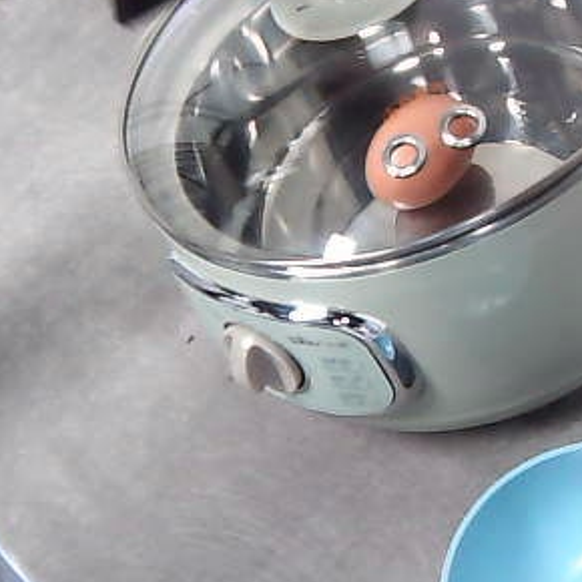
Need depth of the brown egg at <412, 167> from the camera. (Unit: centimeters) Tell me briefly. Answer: The brown egg at <412, 167> sits 33.2 centimeters from the camera.
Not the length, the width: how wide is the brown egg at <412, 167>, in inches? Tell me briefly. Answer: Measured across, the brown egg at <412, 167> comes to 1.5 inches.
